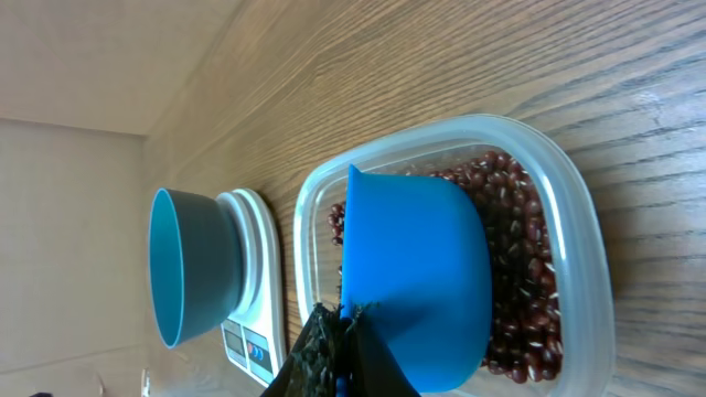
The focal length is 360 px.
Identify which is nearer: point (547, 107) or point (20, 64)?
point (547, 107)

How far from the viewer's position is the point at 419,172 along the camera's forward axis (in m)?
0.18

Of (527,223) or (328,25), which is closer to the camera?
(527,223)

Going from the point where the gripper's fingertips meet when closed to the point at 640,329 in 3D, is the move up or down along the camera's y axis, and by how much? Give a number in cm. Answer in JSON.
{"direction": "down", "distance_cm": 2.0}

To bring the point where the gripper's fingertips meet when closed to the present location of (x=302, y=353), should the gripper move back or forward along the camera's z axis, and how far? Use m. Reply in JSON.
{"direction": "back", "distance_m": 0.027}

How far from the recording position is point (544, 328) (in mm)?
132

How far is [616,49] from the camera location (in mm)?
154

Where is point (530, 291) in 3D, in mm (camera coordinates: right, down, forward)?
(70, 37, 139)

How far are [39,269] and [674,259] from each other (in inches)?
46.63

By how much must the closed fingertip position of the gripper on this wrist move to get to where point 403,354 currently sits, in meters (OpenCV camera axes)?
(0.015, 0.010, 0.007)

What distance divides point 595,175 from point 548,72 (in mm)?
56

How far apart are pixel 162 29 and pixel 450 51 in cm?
49.1

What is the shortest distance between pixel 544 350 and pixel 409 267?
69mm

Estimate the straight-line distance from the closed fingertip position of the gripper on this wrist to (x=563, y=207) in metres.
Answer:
0.07

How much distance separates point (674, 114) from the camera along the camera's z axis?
139mm

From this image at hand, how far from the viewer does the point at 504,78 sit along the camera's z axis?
0.633 feet

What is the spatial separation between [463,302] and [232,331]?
0.41 m

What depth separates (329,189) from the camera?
8.29 inches

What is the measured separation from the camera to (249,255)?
363 mm

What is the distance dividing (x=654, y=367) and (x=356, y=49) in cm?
26.7

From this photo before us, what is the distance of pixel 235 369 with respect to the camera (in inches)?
19.41

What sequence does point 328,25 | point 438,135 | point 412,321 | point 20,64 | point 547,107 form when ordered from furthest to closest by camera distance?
point 20,64 > point 328,25 > point 547,107 > point 438,135 > point 412,321

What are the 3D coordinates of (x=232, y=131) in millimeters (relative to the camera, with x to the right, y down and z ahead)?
(-166, -92, 505)

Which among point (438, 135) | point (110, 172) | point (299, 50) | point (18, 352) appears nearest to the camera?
point (438, 135)

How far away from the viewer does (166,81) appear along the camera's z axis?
2.290ft

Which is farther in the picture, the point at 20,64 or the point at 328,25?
the point at 20,64

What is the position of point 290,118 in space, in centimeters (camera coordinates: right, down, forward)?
(-6.2, -8.2, 37.5)
